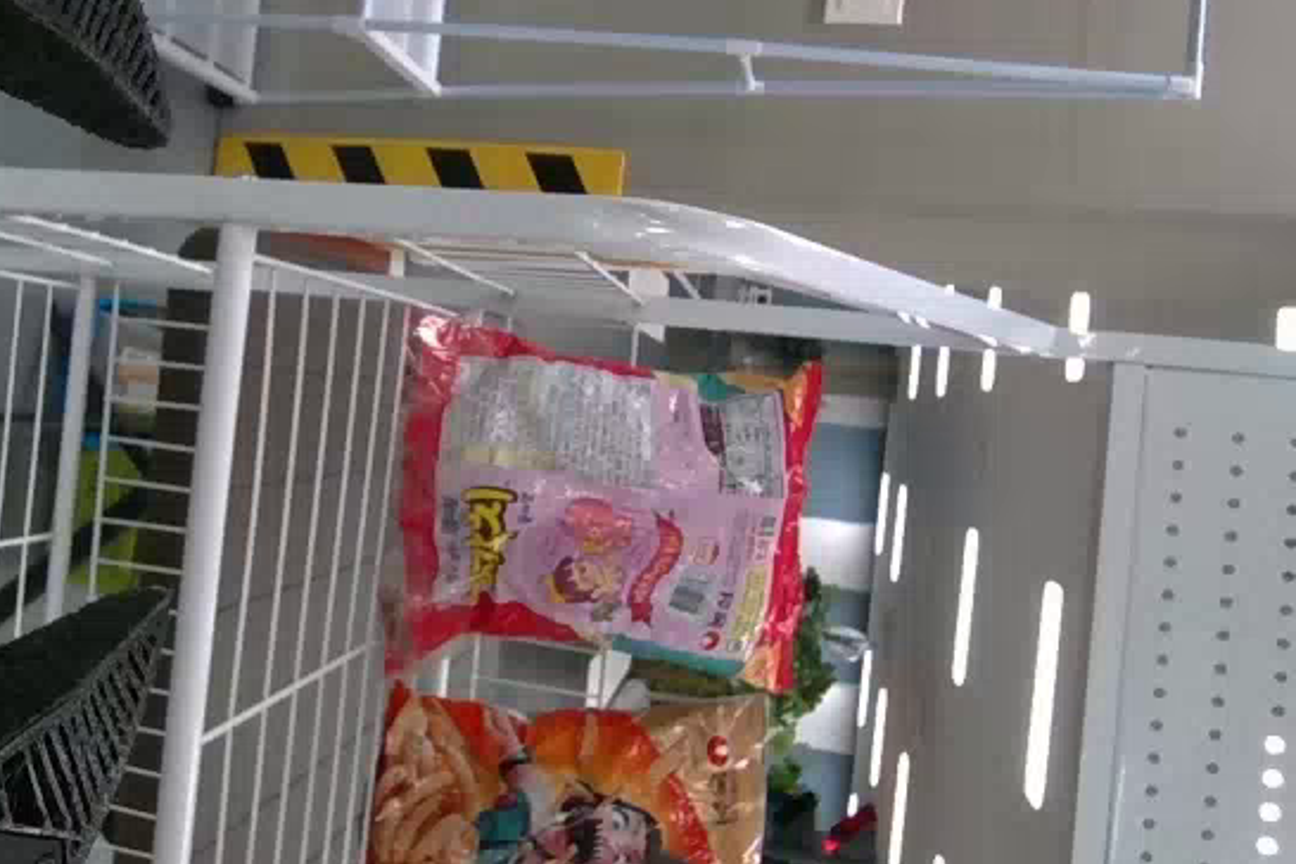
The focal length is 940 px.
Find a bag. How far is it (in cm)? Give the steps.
Position in the image: (601, 504)
Edge pixels: (405, 491), (795, 525)
Apparent size = sqrt((795 - 405)**2 + (525 - 491)**2) = 391 px
Physical size ~ 20.0 cm
Depth = focal length * physical size / apparent size = 940 * 20.0 / 391 = 48.1 cm
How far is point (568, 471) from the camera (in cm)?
44.9
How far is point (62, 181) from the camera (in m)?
0.310
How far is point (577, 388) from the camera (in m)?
0.462
